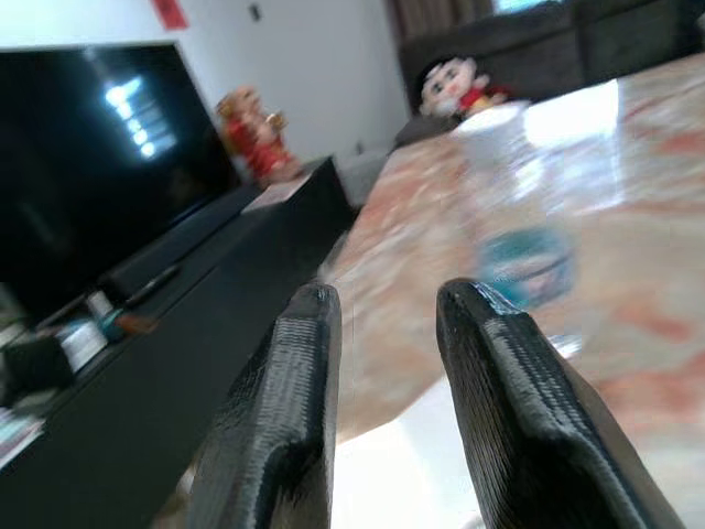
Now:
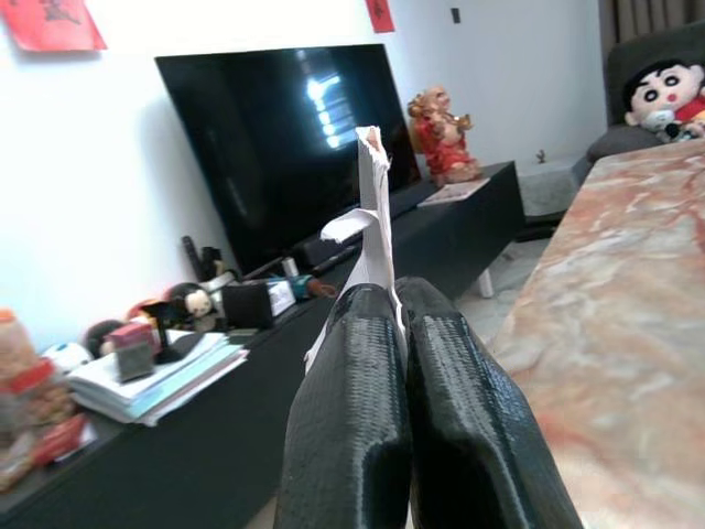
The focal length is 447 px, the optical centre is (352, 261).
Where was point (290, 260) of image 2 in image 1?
[96, 296]
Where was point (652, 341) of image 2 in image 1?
[425, 346]
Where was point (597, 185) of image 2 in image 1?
[388, 180]
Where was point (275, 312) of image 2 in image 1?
[79, 364]
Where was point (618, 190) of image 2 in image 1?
[404, 183]
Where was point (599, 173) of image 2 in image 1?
[391, 167]
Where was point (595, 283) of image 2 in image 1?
[381, 288]
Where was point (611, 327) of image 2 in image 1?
[392, 337]
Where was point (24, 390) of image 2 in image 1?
out of view
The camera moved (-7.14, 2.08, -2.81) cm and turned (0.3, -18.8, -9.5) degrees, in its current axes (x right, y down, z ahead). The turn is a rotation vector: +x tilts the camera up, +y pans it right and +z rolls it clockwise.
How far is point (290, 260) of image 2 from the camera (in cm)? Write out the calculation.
Same point in image 1: (96, 296)
Lens distortion: small
With the camera's turn undone = (96, 296) rotated by (-0.3, 18.8, 9.5) degrees = (262, 268)
Disparity in x = 262 − 290 = -28 px
Pixels from centre = 262 − 352 = -90 px
Depth = (focal length × move right − pixels from centre × move ahead) ÷ disparity = (447 × (-7.14) − (-90) × (-2.81)) ÷ (-28) = (-3191.58 − 252.9) ÷ (-28) = -3444.48 ÷ (-28) = 123.0 cm
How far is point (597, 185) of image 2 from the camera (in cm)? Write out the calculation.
Same point in image 1: (388, 180)
Lens distortion: small
With the camera's turn undone = (388, 180) rotated by (-0.3, 18.8, 9.5) degrees = (559, 196)
Disparity in x = 559 − 597 = -38 px
Pixels from centre = 559 − 352 = 207 px
Depth = (focal length × move right − pixels from centre × move ahead) ÷ disparity = (447 × (-7.14) − 207 × (-2.81)) ÷ (-38) = (-3191.58 − (-581.67)) ÷ (-38) = -2609.91 ÷ (-38) = 68.7 cm
